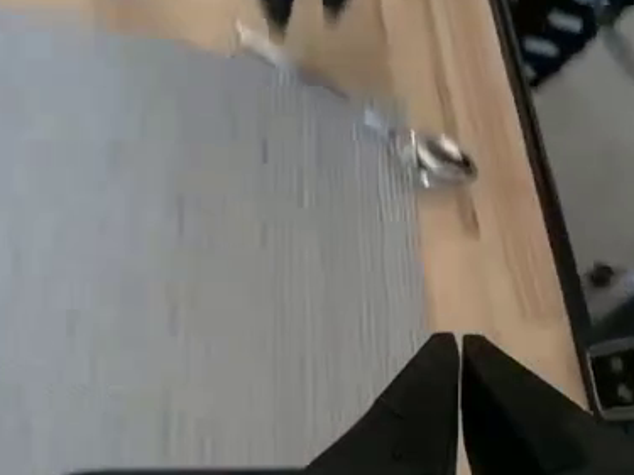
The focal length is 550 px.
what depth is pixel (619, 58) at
205.6 cm
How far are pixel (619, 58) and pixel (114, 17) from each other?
225.3 cm
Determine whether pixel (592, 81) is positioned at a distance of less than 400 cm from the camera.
Yes
